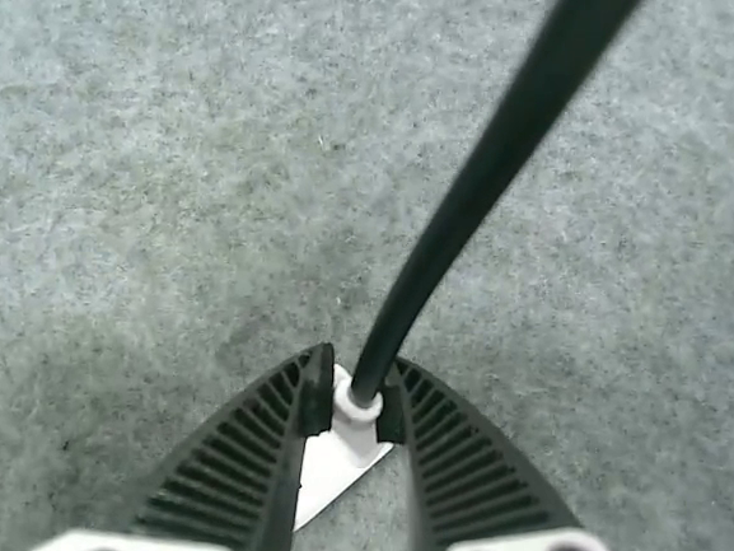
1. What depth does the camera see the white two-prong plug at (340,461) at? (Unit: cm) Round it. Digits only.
17
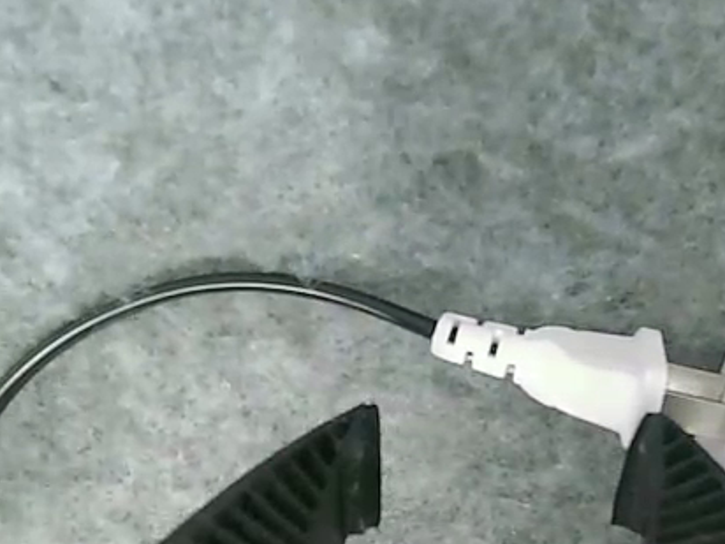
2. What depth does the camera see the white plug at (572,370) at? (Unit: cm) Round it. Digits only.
13
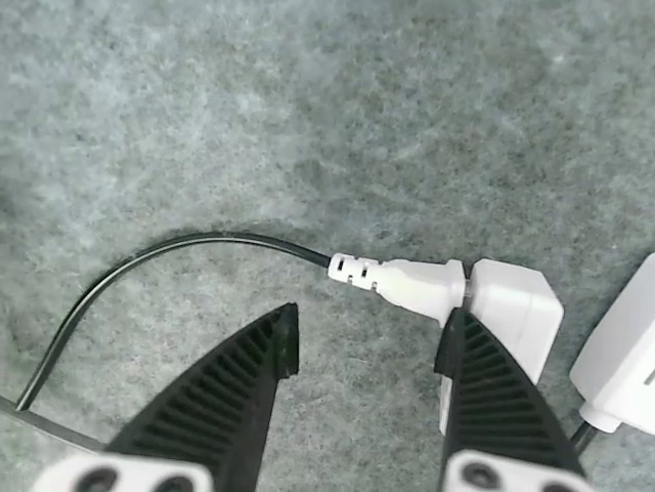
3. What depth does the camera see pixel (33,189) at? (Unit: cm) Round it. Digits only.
14
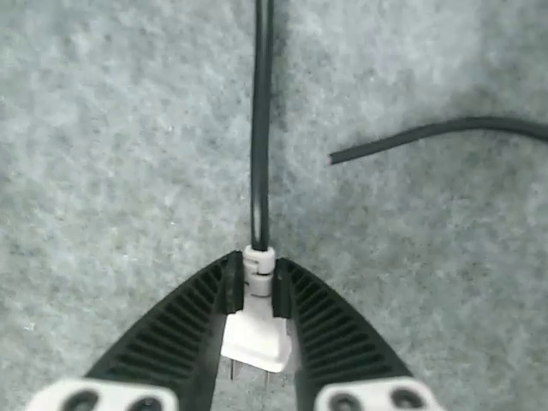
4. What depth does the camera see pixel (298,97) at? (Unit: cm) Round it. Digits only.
11
